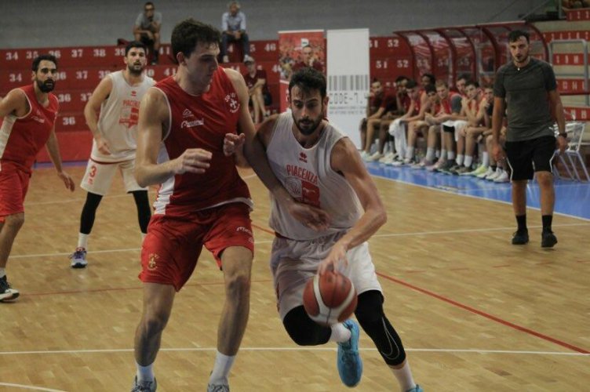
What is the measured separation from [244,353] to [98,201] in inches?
189

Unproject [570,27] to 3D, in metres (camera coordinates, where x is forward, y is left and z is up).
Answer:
(29.81, -5.56, 3.41)

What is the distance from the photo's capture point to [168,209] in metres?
7.50

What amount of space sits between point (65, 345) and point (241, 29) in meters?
23.4

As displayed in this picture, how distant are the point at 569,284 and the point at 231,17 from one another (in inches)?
842

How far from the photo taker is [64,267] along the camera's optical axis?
43.6 feet

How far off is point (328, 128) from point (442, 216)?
9.79 metres

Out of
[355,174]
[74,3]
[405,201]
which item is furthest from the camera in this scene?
[74,3]

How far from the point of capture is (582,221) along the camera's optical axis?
52.1 ft

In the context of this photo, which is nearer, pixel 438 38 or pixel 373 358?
pixel 373 358

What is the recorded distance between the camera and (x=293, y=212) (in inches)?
284

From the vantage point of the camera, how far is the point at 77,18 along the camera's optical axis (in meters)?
35.2

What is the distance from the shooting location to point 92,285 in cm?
1210

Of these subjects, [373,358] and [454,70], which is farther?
[454,70]

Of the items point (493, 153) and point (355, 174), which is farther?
point (493, 153)

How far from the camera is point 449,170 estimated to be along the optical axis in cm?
2286

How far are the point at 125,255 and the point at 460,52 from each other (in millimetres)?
14212

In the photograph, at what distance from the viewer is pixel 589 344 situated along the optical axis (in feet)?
29.1

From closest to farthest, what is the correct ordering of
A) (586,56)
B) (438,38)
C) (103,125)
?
1. (103,125)
2. (586,56)
3. (438,38)

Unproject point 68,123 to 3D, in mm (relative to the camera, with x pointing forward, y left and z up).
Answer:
(31197, 4776, 1531)

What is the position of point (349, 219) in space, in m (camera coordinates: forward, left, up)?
(7.43, -0.27, -0.12)

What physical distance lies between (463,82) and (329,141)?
15.4 metres

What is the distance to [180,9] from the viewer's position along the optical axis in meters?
36.0
